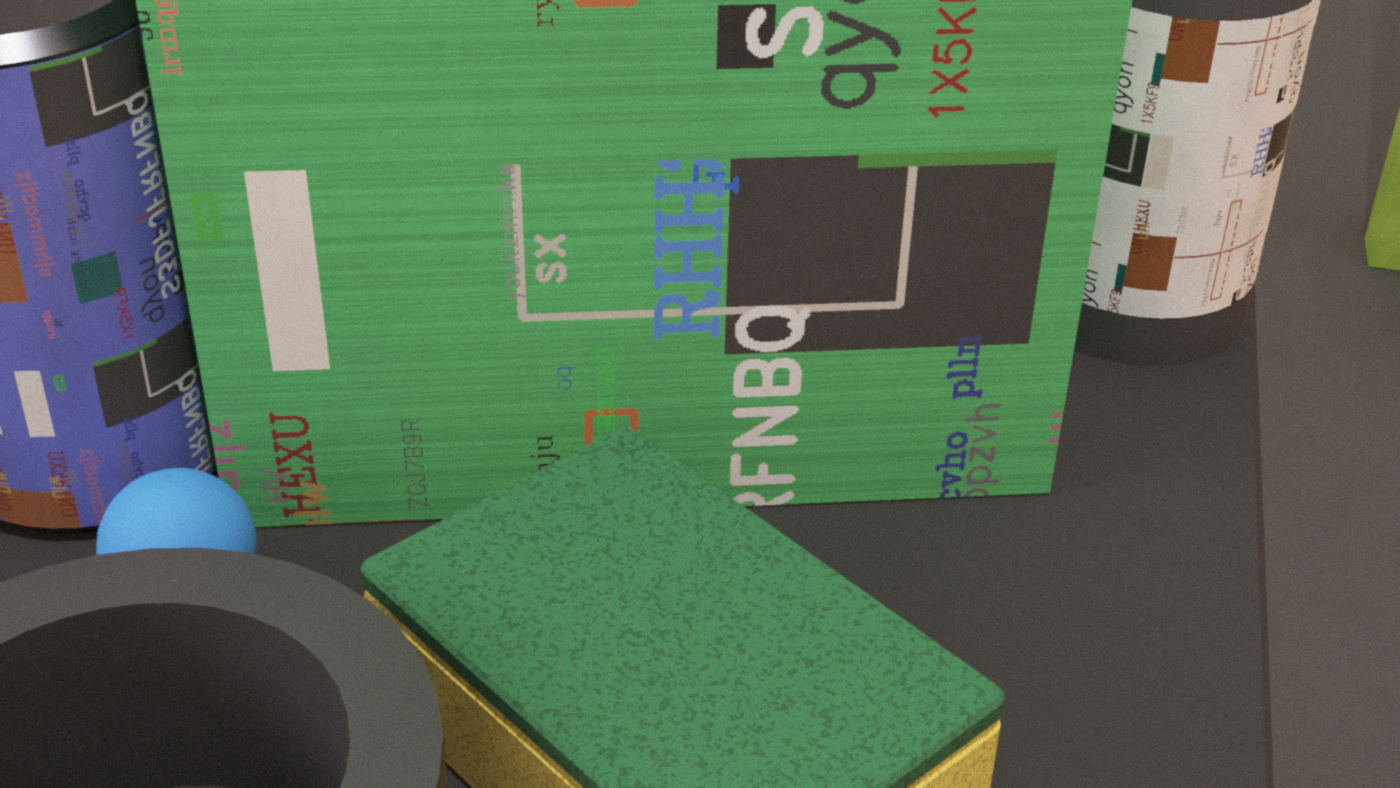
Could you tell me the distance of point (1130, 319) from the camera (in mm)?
473

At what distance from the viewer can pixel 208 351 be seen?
15.42 inches

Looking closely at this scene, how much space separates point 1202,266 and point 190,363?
0.809 ft

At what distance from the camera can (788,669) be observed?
1.105 feet

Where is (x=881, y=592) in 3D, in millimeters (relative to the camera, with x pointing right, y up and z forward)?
(40, -44, 408)

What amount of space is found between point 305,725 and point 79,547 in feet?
0.348

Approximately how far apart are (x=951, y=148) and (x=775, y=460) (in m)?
0.086

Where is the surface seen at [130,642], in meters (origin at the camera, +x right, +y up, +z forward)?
(-0.104, -0.045, 0.336)

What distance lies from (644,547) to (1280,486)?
1598 mm

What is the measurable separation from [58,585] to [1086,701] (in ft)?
0.669

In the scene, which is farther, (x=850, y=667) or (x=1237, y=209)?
(x=1237, y=209)

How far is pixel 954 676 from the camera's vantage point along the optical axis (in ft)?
1.103

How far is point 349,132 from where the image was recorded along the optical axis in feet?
1.195

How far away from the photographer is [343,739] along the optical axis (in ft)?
1.062

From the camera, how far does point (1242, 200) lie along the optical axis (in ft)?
1.495

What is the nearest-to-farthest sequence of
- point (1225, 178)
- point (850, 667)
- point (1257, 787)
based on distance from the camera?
point (850, 667)
point (1257, 787)
point (1225, 178)

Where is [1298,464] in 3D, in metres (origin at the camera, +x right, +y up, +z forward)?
(0.609, -0.072, 1.876)

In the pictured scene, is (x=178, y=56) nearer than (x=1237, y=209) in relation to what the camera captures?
Yes

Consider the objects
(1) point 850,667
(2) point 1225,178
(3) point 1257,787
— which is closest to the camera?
(1) point 850,667

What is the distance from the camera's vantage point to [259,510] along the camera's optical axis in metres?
0.418

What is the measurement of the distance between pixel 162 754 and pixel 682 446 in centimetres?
13.1

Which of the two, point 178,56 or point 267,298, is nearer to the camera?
point 178,56

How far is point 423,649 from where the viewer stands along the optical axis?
0.350 m
